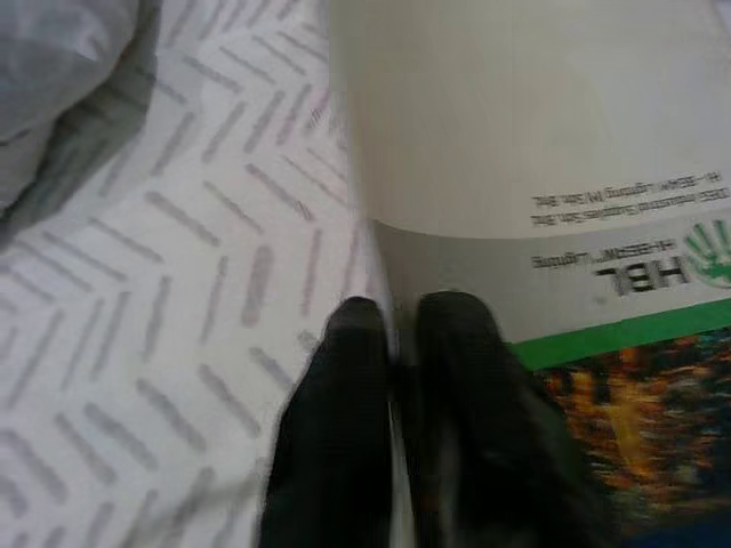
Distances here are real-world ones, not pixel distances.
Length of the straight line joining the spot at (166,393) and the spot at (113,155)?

about 10.1 centimeters

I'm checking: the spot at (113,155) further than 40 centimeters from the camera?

no

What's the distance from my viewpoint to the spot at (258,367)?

about 16.7 centimeters

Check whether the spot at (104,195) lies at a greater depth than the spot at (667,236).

yes

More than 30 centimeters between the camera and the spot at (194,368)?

no

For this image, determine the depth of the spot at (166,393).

about 16.6 centimeters

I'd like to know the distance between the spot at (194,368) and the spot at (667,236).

about 15.9 centimeters

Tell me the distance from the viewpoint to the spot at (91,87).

about 18.1 centimeters

